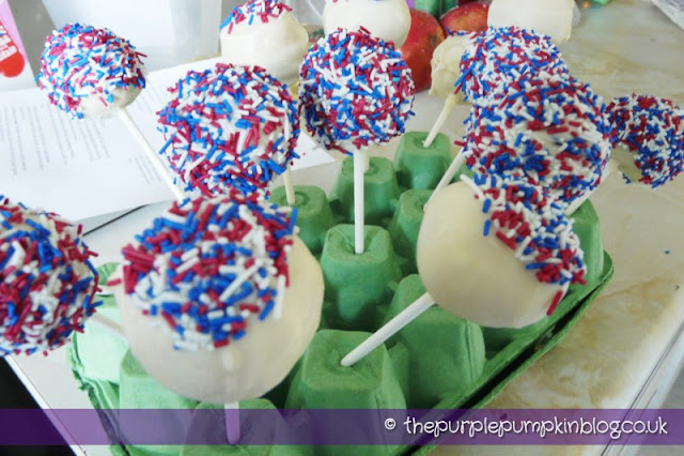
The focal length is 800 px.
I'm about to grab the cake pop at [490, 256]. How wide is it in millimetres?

39

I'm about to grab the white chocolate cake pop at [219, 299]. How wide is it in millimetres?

45

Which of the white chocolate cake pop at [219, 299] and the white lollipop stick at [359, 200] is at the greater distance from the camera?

white lollipop stick

